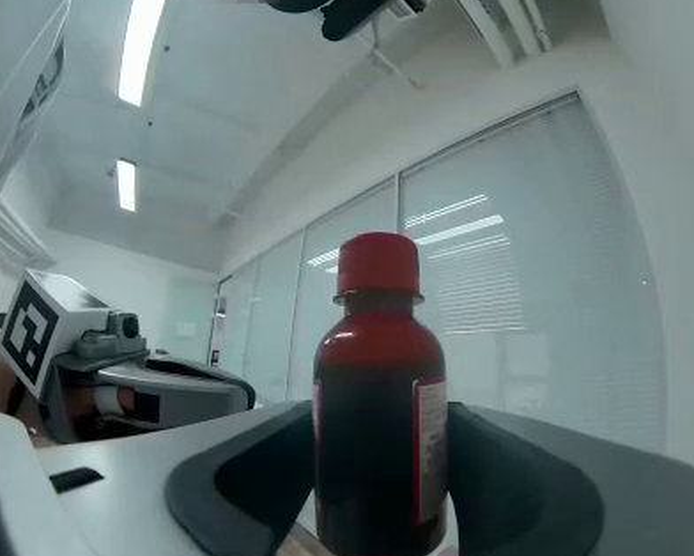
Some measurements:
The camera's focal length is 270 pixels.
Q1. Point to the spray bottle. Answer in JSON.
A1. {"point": null}

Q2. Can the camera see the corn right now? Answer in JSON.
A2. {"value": false}

